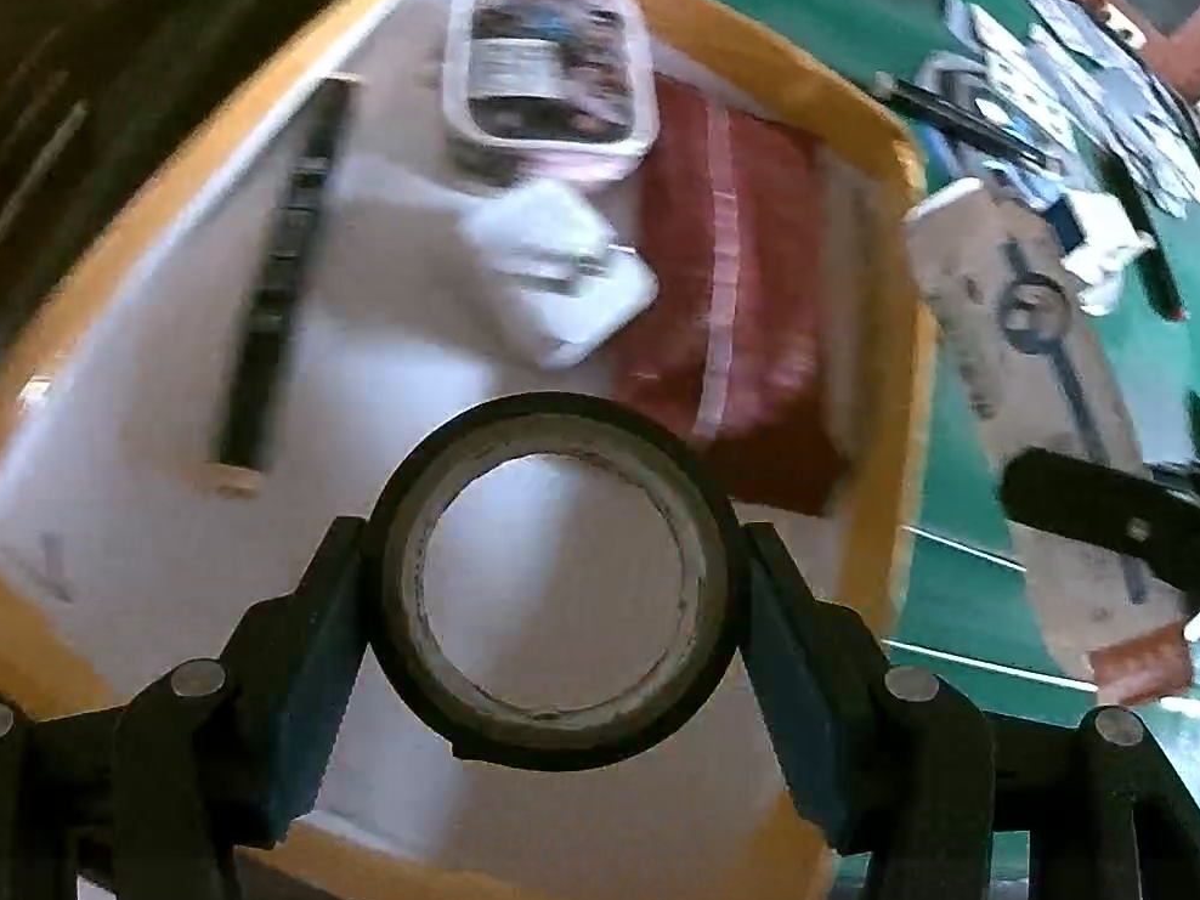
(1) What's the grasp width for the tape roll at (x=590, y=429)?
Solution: Approximately 5.5cm
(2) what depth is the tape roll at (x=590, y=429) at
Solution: Approximately 11.3cm
